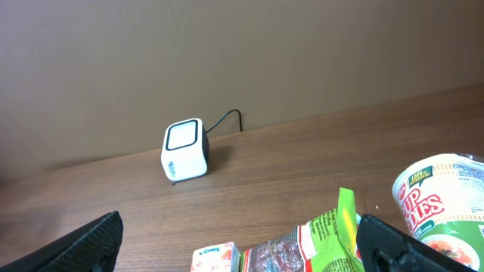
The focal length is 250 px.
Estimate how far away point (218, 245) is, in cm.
29.3
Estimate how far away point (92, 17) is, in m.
0.562
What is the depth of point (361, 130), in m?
0.493
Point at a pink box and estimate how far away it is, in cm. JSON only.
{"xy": [219, 259], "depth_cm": 27.5}
